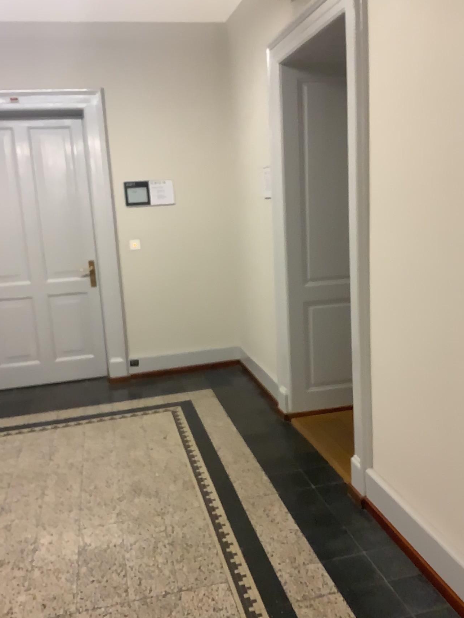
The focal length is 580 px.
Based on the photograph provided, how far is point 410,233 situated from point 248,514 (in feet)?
5.06

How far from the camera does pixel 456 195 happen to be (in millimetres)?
1947

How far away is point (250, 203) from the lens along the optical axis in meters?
4.48

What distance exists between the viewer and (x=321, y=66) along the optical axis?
3587mm

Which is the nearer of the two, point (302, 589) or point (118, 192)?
point (302, 589)

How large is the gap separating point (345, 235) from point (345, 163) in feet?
1.55

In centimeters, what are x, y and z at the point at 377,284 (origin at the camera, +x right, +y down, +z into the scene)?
(66, -11, 260)

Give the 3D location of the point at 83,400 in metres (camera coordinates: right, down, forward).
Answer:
(-1.18, 0.73, 4.65)

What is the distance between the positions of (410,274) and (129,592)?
1.70 m

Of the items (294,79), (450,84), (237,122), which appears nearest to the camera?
(450,84)

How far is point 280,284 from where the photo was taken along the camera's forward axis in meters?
3.83

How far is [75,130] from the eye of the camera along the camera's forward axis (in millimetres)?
4917

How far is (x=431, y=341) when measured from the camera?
2.19m

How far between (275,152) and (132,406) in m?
2.18

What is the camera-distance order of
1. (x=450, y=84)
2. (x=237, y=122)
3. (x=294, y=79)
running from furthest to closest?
(x=237, y=122)
(x=294, y=79)
(x=450, y=84)

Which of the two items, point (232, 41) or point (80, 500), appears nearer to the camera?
point (80, 500)

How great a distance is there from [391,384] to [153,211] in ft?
9.88

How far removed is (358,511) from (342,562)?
0.42 meters

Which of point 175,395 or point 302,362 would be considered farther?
point 175,395

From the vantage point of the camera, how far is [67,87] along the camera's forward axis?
15.7 ft

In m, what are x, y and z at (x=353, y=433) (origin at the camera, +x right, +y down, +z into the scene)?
(0.62, 0.63, 2.94)

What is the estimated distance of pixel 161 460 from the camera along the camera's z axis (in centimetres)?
351

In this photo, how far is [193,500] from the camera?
301 cm
